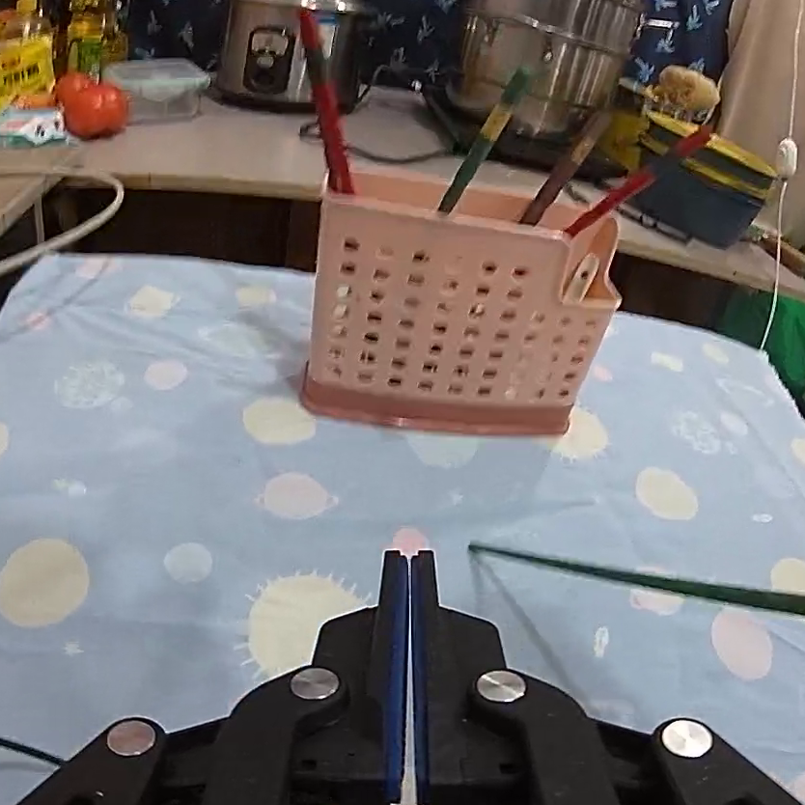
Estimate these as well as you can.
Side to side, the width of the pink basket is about 7.0 inches.
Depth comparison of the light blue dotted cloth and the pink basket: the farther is the pink basket.
